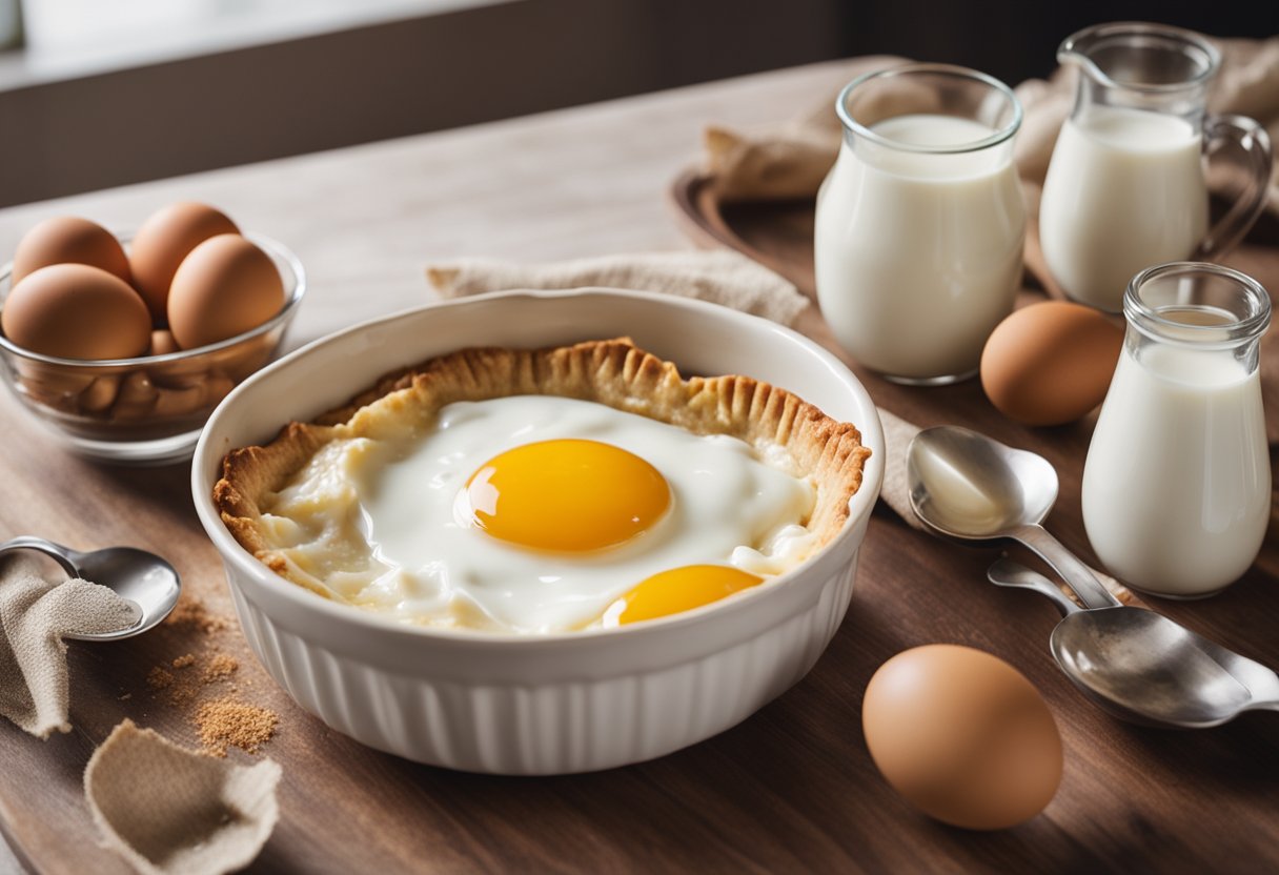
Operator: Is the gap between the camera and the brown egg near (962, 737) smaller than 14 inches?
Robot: No.
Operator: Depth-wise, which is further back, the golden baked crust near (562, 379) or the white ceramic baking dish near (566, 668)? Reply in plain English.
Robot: When the golden baked crust near (562, 379) and the white ceramic baking dish near (566, 668) are compared by camera distance, the farther is the golden baked crust.
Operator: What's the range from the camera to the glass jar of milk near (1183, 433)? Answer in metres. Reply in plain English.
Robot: The range from the camera to the glass jar of milk near (1183, 433) is 0.599 metres.
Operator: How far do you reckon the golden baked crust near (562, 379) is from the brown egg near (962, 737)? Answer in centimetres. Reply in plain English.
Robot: The distance from the golden baked crust near (562, 379) to the brown egg near (962, 737) is 21.0 centimetres.
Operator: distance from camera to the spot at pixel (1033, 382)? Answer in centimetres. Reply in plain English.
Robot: Relative to the camera, the spot at pixel (1033, 382) sits at a depth of 69.2 centimetres.
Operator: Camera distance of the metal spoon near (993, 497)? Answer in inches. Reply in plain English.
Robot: The metal spoon near (993, 497) is at a depth of 26.1 inches.
